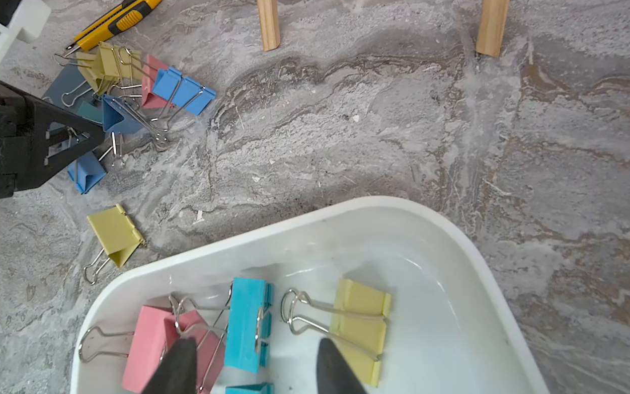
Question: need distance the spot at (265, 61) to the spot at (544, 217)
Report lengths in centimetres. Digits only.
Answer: 25.1

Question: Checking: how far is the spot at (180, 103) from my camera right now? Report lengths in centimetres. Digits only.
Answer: 31.1

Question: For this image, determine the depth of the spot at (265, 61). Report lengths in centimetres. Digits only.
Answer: 32.9

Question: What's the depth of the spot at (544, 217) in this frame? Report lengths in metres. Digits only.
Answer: 0.238

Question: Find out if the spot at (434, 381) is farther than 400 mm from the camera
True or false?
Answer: false

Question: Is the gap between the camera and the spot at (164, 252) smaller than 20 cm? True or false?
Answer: false

